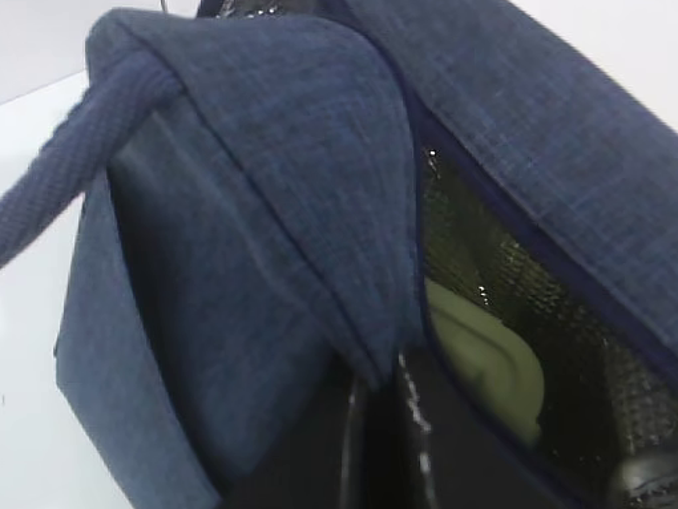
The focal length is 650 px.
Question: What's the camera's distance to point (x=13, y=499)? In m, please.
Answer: Maybe 0.279 m.

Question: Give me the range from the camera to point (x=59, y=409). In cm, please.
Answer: It's about 30.3 cm away.

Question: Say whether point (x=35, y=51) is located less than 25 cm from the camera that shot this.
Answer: No.

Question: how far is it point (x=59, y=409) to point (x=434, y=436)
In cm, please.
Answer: Roughly 26.3 cm in a straight line.

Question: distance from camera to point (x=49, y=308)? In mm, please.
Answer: It's roughly 332 mm from the lens.

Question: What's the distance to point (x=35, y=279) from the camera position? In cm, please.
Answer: It's roughly 34.0 cm from the lens.

